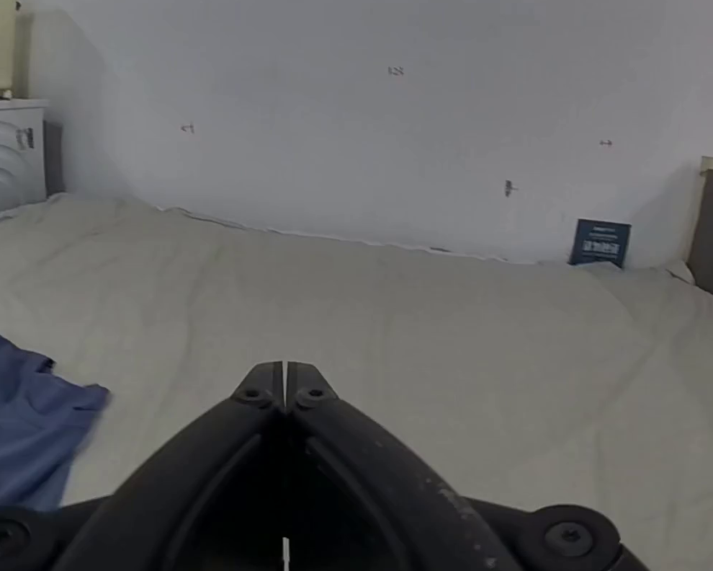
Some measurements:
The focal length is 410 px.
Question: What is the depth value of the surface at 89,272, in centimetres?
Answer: 67.6 cm

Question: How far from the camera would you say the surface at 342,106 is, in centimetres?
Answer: 105.0 cm

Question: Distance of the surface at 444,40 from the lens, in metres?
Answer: 0.936 m

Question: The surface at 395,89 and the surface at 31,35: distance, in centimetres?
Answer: 156.6 cm

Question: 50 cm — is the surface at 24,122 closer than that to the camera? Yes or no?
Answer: no

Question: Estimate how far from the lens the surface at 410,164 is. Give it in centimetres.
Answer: 108.1 cm

